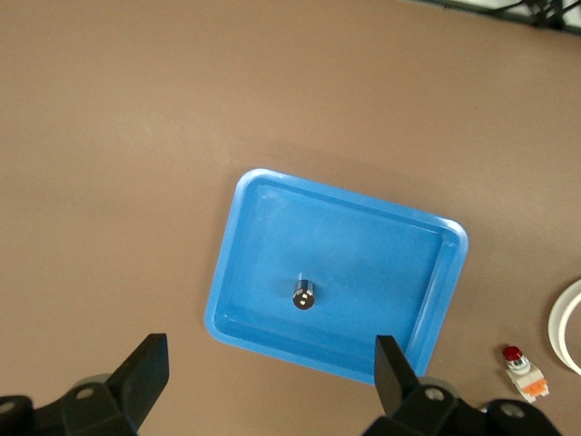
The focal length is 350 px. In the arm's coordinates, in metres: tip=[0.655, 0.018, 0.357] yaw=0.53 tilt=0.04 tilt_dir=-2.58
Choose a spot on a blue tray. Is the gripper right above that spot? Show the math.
Blue tray: at (382, 261)
Where the gripper would land: (296, 242)
Gap right in the image ~ 0.127 m
Gap up in the image ~ -0.030 m
Image right, in the arm's axes = (cos(yaw), sin(yaw)) = (cos(0.53), sin(0.53)) = (0.863, 0.506)
Image up, in the arm's axes = (-sin(yaw), cos(yaw)) = (-0.506, 0.863)
Move = gap right * image right + gap up * image up = 0.127 * (0.863, 0.506) + (-0.030) * (-0.506, 0.863) = (0.125, 0.038) m
New position = tip + move = (0.655, 0.018) + (0.125, 0.038) = (0.780, 0.056) m
Length of the move = sqrt(0.125**2 + 0.038**2) = 0.131 m
Lined up (within 0.02 m)? 0.131 >= 0.02, so no
